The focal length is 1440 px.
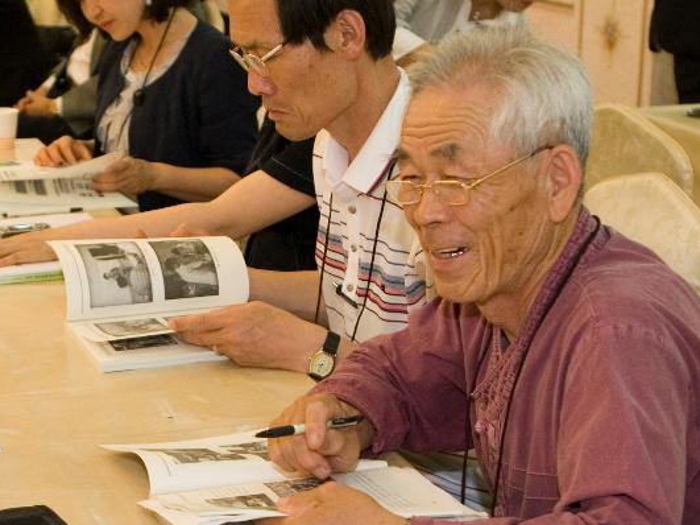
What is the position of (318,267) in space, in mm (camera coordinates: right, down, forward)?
(-57, 9, 2587)

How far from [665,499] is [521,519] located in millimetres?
221

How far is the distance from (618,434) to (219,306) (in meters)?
1.03

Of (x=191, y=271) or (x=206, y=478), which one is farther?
(x=191, y=271)

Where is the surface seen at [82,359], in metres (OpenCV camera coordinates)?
(-0.42, 0.15, 2.23)

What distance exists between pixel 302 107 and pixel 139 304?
0.43 m

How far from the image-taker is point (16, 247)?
2.69 metres

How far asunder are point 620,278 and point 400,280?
77 centimetres

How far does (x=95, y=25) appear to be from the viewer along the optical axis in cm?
373

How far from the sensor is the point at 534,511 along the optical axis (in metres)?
1.70

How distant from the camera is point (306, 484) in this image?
68.4 inches

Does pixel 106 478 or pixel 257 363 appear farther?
pixel 257 363

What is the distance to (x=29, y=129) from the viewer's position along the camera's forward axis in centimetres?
468

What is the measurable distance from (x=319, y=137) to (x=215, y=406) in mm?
716

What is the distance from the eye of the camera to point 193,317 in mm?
2263

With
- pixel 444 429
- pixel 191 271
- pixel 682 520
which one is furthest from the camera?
pixel 191 271

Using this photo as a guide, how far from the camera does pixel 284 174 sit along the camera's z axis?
9.36 ft

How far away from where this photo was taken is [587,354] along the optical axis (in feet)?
5.11

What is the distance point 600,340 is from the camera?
1.55 metres

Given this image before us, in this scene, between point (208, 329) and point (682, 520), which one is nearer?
point (682, 520)

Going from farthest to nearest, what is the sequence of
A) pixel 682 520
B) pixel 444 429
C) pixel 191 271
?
pixel 191 271 > pixel 444 429 > pixel 682 520

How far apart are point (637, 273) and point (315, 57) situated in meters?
0.92

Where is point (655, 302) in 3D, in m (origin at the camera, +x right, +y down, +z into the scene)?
(0.33, 0.04, 1.59)
